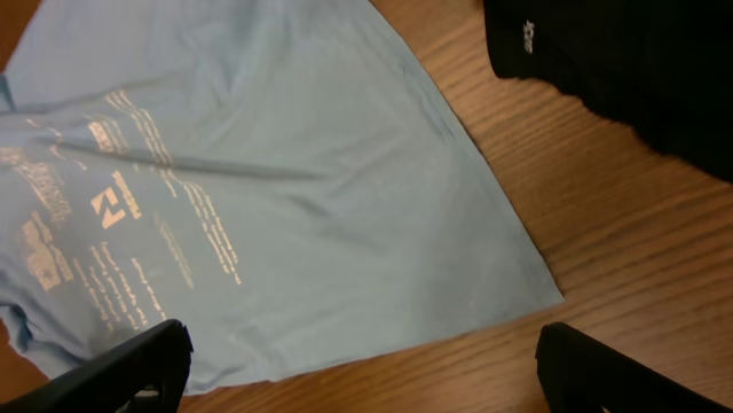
Regarding the picture, is the black garment @ (630, 53) down or up from the grey-beige garment @ (253, 195)? Answer: up
In terms of the image's left and right, which way does the black garment @ (630, 53) go to reach the grey-beige garment @ (253, 195)? Answer: left
Moving the grey-beige garment @ (253, 195) so it sits at the black garment @ (630, 53): farther from the camera, or closer to the camera? Answer: closer
